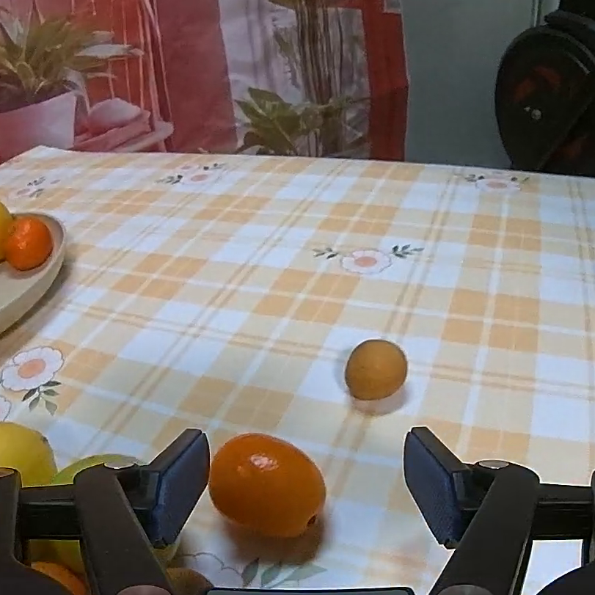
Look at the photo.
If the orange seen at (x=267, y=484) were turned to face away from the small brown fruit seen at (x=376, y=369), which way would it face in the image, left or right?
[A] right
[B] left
B
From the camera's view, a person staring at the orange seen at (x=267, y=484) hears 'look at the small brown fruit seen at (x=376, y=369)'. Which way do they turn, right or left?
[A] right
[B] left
A
